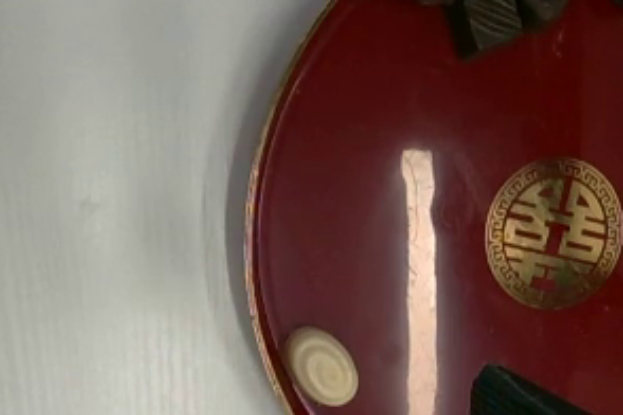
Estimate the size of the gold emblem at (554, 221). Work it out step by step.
True size ≈ 6.8 cm
Edge pixels: (554, 159), (554, 308)
Apparent size = 308 - 159 = 149 px
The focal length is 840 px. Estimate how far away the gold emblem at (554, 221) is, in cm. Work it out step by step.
Depth = focal length · true size / apparent size = 840 · 6.8 / 149 = 38.3 cm
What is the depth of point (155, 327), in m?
0.354
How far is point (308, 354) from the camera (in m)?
0.353
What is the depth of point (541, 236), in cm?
38.0
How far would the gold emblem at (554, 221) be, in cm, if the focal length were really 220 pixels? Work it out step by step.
Depth = focal length · true size / apparent size = 220 · 6.8 / 149 = 10.0 cm
